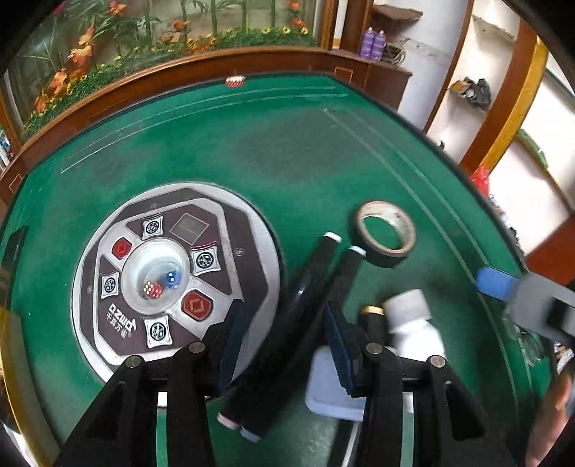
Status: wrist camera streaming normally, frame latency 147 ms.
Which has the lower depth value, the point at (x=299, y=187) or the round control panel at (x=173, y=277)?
The round control panel at (x=173, y=277).
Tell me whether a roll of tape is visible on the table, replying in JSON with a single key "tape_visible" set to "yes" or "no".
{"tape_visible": "yes"}
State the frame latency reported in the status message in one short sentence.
The reported frame latency is 147 ms.
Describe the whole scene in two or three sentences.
A green table with a curved wooden rim holds a round panel with printed symbols and a clear dome in its center. Beside it lie dark stick-like objects, a roll of tape and a few small white and grey items, with black gripper fingers reaching in from the bottom. Plants and orange flowers appear in the background at the upper left.
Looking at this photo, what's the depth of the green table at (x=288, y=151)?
~22.9cm.
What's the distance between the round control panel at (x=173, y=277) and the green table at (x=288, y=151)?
~17.5cm.
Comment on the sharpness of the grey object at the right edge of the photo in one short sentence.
The grey object at the right edge looks blurry and out of focus.
